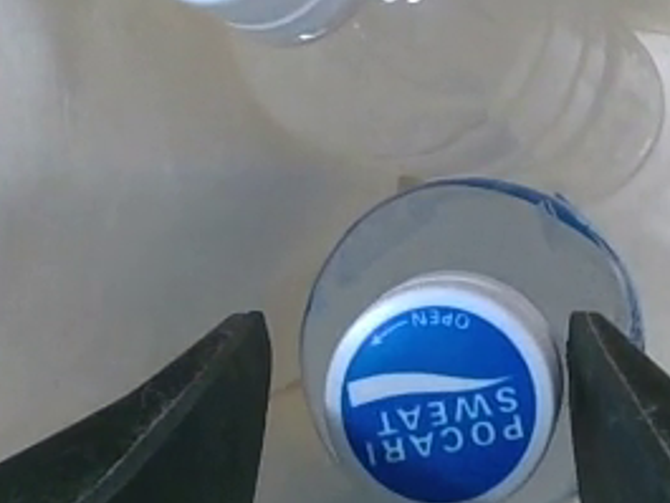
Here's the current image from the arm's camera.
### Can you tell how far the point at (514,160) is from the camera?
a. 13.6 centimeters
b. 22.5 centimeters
b

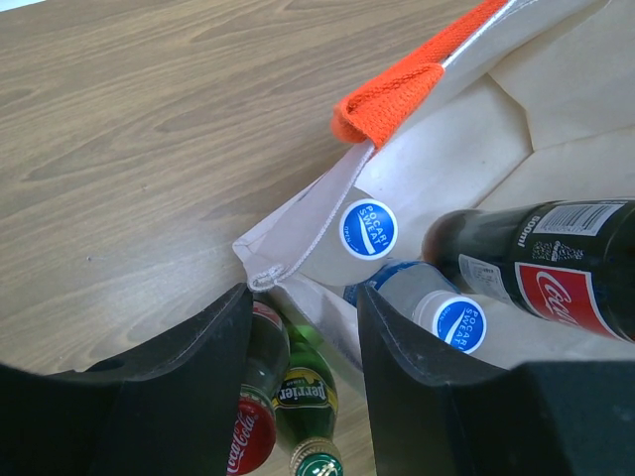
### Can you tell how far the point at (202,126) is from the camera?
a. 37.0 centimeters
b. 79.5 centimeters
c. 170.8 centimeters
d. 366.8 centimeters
a

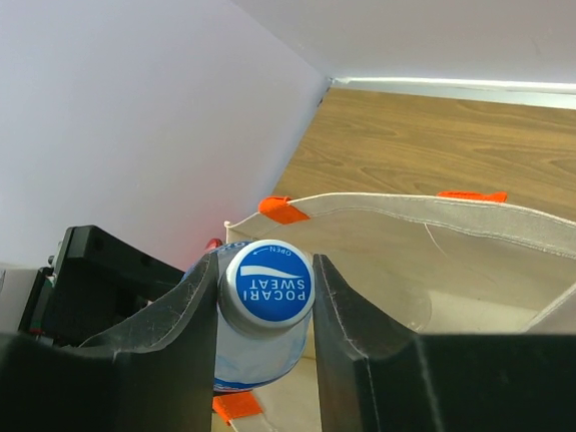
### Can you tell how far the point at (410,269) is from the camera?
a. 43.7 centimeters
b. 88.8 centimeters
a

